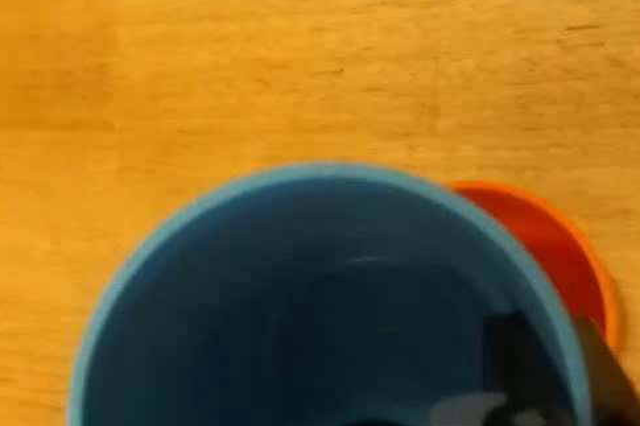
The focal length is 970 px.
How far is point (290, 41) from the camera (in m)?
0.372
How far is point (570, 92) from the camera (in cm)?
33.0
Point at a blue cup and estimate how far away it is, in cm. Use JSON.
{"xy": [273, 350], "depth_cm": 20.7}
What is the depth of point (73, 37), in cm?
41.5
